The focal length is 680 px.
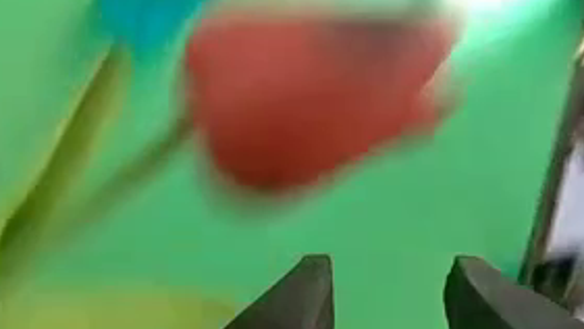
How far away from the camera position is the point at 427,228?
20.34 inches

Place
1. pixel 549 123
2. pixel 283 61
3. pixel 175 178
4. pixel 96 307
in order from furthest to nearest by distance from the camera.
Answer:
1. pixel 549 123
2. pixel 175 178
3. pixel 96 307
4. pixel 283 61

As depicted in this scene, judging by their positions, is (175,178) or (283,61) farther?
(175,178)

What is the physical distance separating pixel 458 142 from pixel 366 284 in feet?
0.55

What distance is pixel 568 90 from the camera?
26.93 inches

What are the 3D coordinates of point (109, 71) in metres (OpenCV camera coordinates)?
(-0.112, -0.057, 0.417)

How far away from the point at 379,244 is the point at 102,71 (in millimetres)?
224

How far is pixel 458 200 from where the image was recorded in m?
0.55

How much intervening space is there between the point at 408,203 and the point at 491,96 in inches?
6.45

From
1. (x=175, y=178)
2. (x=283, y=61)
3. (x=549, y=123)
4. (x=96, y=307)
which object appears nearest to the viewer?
(x=283, y=61)

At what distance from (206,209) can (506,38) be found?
0.38 metres

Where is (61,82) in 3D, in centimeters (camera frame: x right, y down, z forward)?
(-13.5, -4.8, 39.8)

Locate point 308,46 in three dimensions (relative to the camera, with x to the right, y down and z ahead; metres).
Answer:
(0.003, -0.019, 0.109)

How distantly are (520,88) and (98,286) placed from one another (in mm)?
445

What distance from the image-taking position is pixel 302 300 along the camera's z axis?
0.283ft

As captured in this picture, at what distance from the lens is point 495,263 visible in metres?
0.54

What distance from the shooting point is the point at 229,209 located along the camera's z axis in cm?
42.9

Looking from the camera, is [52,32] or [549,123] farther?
[549,123]

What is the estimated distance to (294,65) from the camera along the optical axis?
0.355ft

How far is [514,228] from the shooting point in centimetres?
57.0

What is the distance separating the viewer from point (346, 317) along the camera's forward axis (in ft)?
1.48

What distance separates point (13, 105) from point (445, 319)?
34.1 centimetres
